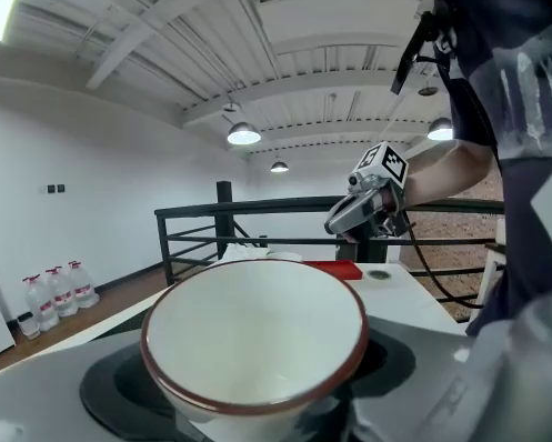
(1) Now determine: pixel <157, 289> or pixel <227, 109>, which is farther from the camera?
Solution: It would be pixel <227, 109>.
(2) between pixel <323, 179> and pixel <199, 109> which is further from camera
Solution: Pixel <323, 179> lies farther out.
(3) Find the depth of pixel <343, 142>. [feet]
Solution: 16.6ft or so.
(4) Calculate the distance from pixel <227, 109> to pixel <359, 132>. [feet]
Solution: 10.5ft
